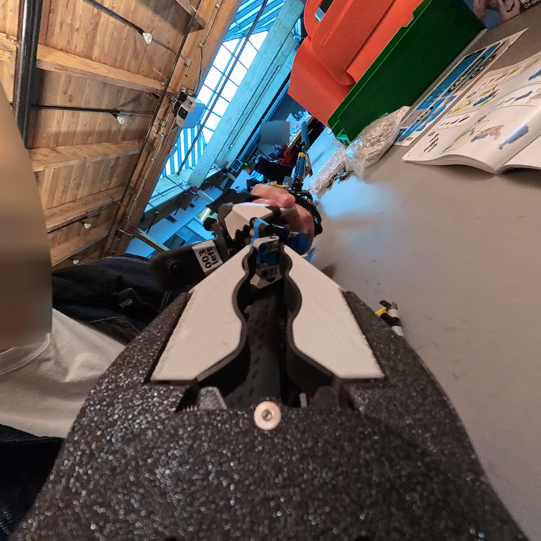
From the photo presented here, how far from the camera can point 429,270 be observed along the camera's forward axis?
189 mm

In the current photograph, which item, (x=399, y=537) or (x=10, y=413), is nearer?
(x=399, y=537)

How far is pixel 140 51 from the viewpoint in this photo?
11.513 feet

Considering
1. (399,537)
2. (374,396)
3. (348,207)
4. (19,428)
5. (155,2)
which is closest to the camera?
(399,537)

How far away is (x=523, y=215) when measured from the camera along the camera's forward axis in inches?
6.04

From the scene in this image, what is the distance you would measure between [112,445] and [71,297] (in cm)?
44.0

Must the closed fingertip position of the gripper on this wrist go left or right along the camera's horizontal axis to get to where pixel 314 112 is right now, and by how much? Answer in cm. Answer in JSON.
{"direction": "right", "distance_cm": 17.3}

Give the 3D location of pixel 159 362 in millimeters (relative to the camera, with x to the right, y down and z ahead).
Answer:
(-33, 27, 67)

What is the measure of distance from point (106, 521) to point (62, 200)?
5.481 m

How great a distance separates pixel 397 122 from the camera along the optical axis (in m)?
0.377

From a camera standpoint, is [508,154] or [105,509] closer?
[105,509]

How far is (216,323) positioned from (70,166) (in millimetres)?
5090

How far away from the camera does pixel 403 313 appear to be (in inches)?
7.26

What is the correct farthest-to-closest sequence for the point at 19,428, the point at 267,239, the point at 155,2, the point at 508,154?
the point at 155,2, the point at 19,428, the point at 508,154, the point at 267,239

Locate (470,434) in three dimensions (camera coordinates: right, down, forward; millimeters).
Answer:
(98, 80, 111)

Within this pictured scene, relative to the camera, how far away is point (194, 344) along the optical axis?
2.86 inches

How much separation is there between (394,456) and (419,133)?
0.454m

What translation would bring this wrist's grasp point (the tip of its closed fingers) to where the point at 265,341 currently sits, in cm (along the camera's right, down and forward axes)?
(-0.7, 11.3, 16.1)

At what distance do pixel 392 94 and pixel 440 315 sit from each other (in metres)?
0.504

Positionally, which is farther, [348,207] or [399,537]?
[348,207]

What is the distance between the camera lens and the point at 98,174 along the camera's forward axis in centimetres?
429.9

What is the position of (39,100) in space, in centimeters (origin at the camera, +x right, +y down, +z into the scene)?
(-278.5, -205.7, 274.1)

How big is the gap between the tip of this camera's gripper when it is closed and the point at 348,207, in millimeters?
311

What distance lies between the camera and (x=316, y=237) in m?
0.457

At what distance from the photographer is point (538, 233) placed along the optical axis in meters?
0.140

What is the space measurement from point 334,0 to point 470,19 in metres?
0.326

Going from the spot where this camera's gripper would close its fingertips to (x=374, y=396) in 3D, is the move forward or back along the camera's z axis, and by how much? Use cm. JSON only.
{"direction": "back", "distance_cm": 9.3}
